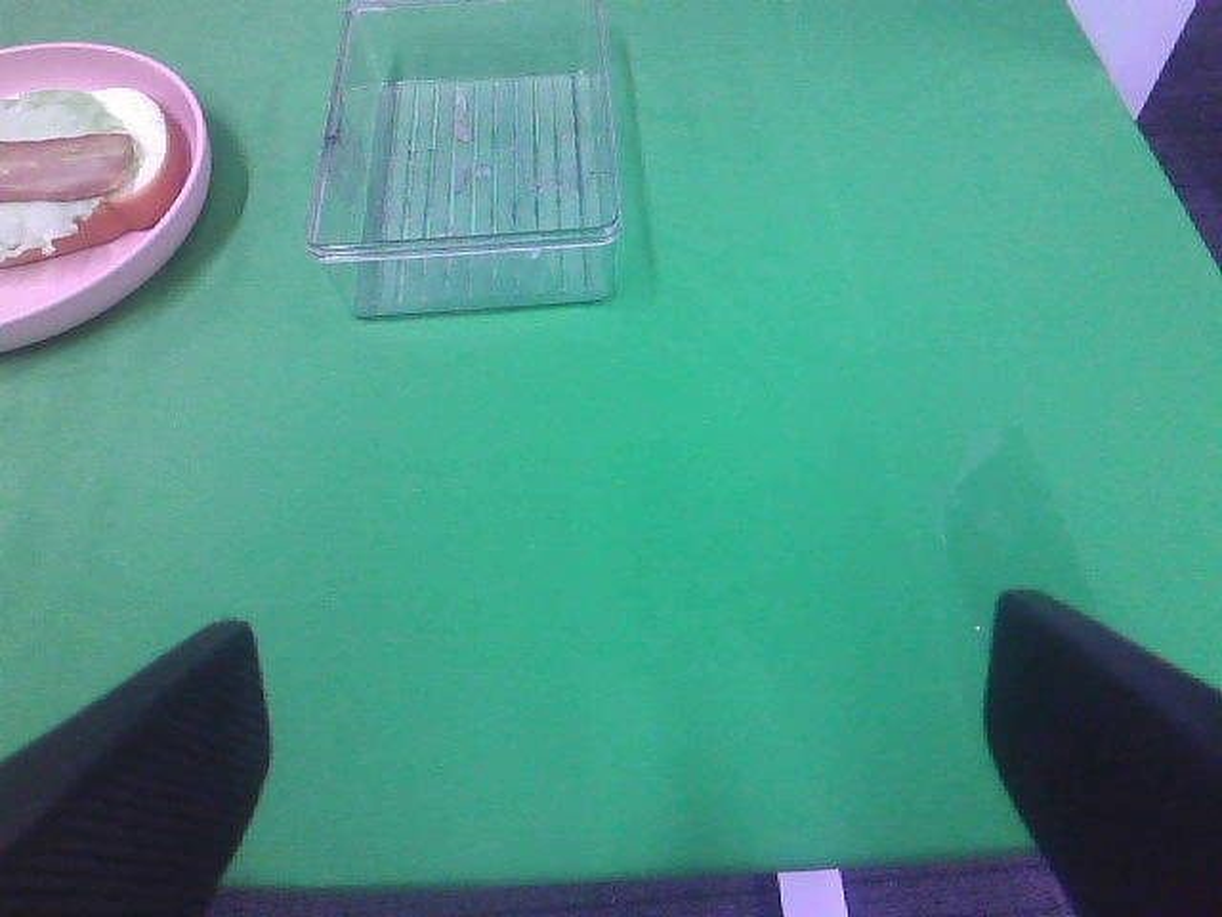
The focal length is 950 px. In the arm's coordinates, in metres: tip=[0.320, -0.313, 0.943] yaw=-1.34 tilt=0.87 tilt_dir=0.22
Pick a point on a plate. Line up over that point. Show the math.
Plate: pixel (52, 295)
Spot straight below the gripper: (583, 849)
Gap right in the image ~ -0.243 m
Gap up in the image ~ 0.235 m
Image right, in the arm's axes = (cos(yaw), sin(yaw)) = (cos(-1.34), sin(-1.34)) = (0.229, -0.973)
Image up, in the arm's axes = (-sin(yaw), cos(yaw)) = (0.973, 0.229)
Move = gap right * image right + gap up * image up = -0.243 * (0.229, -0.973) + 0.235 * (0.973, 0.229) = (0.173, 0.290) m
Target = tip + move = (0.320, -0.313) + (0.173, 0.290) = (0.493, -0.023) m
Distance to move = sqrt(0.173**2 + 0.290**2) = 0.338 m
Lined up before moving (within 0.02 m)? 0.338 >= 0.02, so no
